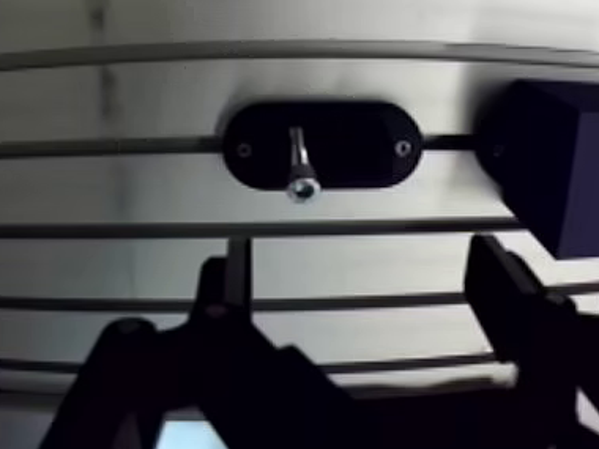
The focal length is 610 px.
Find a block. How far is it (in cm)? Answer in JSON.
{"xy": [593, 177], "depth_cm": 25.1}
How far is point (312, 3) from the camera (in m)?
0.291
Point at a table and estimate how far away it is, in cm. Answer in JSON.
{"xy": [145, 5], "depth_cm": 29.0}
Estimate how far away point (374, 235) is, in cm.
33.9
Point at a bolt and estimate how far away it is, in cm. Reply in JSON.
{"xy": [295, 164], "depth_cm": 27.4}
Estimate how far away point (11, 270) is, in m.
0.346
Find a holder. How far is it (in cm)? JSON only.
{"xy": [357, 145], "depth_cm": 30.4}
